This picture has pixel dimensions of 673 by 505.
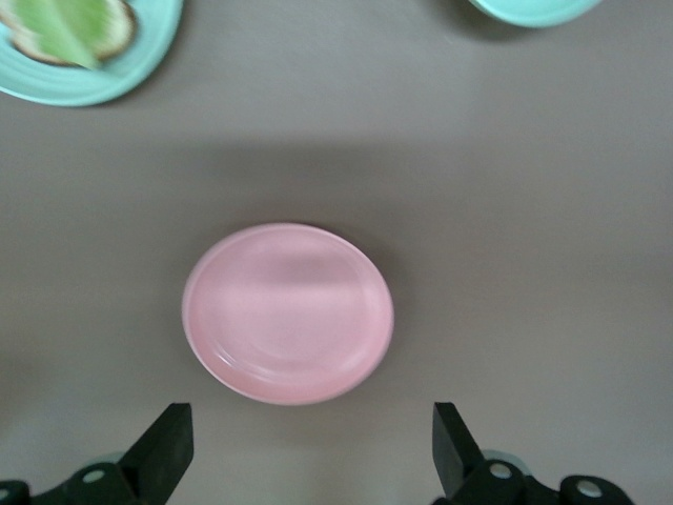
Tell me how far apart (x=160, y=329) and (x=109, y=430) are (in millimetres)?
152

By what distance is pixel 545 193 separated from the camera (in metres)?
0.38

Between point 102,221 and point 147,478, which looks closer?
point 147,478

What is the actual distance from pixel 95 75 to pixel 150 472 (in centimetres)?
31.0

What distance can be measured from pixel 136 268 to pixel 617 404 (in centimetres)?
56.2

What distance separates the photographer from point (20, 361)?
41.5cm

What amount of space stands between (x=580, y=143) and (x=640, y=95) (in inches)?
2.35

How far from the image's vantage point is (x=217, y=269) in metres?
0.38

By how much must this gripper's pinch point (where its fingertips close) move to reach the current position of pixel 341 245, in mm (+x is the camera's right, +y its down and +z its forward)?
(12, -72, 203)

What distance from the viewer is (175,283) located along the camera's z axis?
1.288 feet

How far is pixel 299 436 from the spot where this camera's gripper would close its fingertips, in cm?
34.6

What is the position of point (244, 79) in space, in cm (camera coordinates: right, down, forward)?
(-7.7, -14.3, 32.7)

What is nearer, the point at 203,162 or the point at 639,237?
the point at 203,162

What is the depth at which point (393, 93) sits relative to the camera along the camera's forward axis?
1.109ft

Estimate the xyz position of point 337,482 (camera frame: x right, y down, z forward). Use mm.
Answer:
(-3, 282, 507)

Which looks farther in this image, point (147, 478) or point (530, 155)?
point (530, 155)

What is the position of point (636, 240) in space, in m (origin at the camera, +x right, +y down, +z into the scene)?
(0.297, -0.017, 0.403)

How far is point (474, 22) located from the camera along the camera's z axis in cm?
32.2

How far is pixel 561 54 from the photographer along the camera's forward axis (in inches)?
13.14

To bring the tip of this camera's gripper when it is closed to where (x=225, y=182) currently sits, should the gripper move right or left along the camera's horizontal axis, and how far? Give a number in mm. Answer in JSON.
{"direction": "left", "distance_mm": 90}

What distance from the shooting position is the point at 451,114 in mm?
347

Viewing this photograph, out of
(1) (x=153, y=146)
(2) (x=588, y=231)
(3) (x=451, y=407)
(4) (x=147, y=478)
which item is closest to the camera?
(4) (x=147, y=478)

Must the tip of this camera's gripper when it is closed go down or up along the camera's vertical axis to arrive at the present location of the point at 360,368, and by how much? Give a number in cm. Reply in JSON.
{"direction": "down", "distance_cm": 5.3}

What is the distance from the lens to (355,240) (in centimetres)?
38.7

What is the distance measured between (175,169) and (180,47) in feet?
0.32

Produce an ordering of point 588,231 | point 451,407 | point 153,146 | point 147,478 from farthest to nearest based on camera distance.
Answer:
point 588,231 → point 153,146 → point 451,407 → point 147,478

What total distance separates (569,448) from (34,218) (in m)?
0.64
